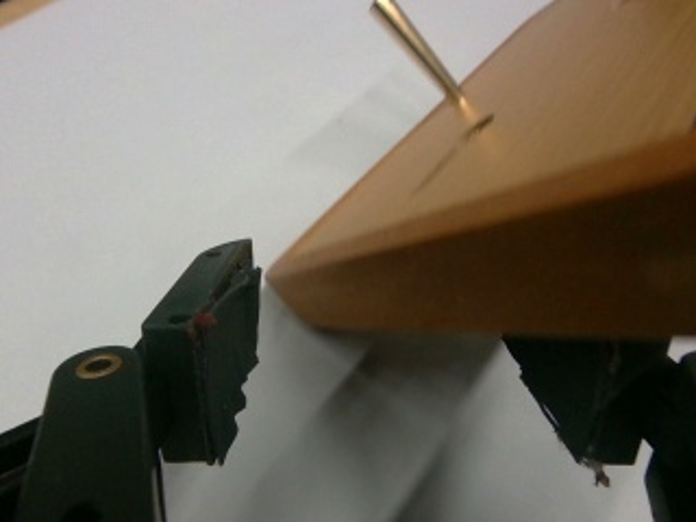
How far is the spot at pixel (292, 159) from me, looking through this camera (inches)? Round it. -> 7 inches
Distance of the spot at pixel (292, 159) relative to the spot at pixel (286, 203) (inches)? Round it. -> 1 inch
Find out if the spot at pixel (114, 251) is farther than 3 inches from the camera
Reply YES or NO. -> YES
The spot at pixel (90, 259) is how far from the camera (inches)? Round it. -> 6 inches
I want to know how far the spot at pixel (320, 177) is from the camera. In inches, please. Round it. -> 7 inches
